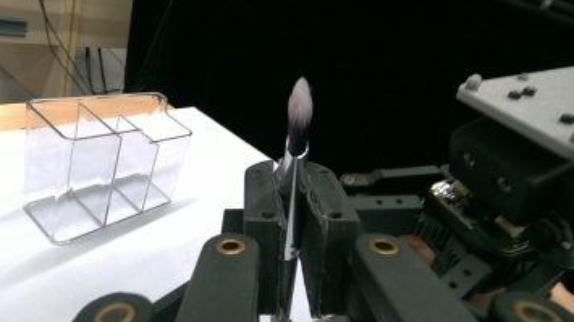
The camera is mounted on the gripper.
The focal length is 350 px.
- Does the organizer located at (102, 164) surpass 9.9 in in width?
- Nope.
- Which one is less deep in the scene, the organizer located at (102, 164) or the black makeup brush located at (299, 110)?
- The black makeup brush.
